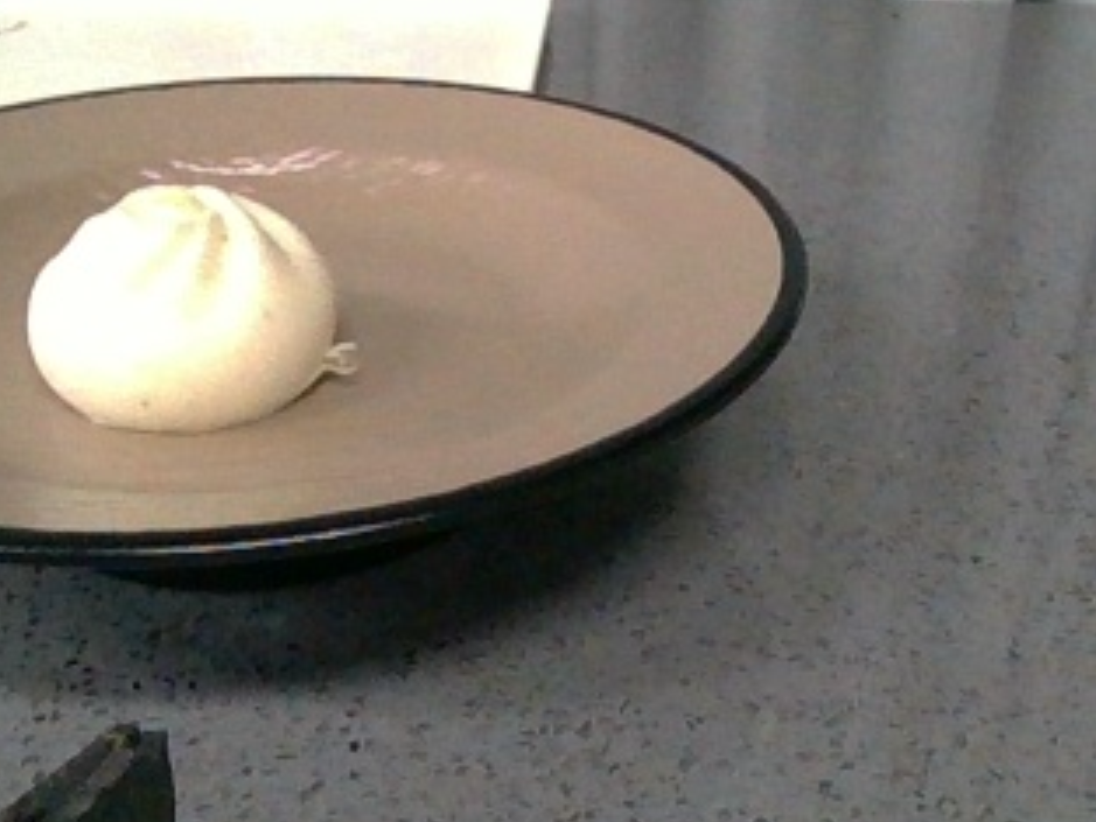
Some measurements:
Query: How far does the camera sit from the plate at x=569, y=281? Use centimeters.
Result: 31.3
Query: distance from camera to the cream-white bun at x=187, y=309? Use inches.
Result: 9.8
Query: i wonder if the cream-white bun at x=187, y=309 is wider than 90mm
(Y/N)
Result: N
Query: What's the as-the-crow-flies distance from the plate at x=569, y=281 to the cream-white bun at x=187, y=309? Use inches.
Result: 3.7
